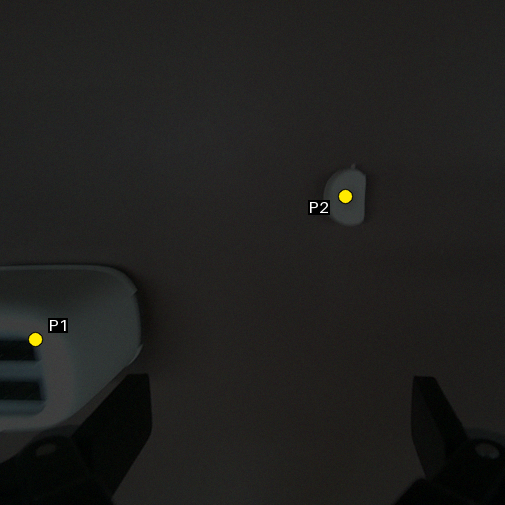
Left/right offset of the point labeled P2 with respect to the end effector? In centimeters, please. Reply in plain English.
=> Close to 5.3 cm right.
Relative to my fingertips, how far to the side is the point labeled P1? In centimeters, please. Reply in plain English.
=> Roughly 24.8 cm left.
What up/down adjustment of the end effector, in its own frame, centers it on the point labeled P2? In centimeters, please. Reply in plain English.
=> Should be 7.6 cm up.
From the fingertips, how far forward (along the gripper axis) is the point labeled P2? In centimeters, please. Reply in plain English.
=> The point labeled P2: 36.3 cm.
